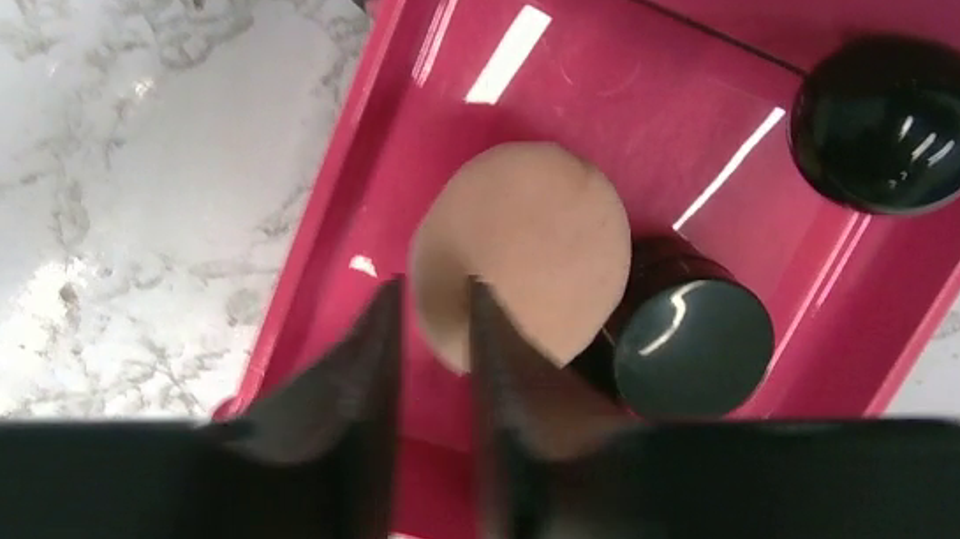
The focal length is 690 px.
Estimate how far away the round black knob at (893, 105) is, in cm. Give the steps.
True size ≈ 2.8 cm
Endpoints: (893, 36), (893, 212)
Apparent size = 212 − 36 = 176 px
Depth = focal length × true size / apparent size = 690 × 2.8 / 176 = 11.0 cm
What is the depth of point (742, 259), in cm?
20.8
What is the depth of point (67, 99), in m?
0.232
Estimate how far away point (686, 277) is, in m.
0.178
